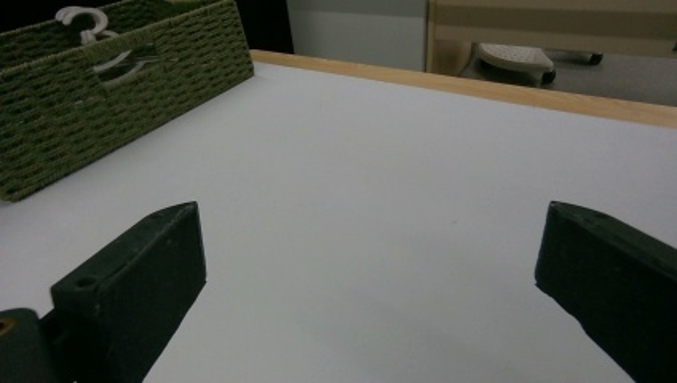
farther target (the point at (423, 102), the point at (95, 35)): the point at (95, 35)
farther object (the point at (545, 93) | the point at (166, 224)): the point at (545, 93)
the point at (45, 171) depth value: 15.4 inches
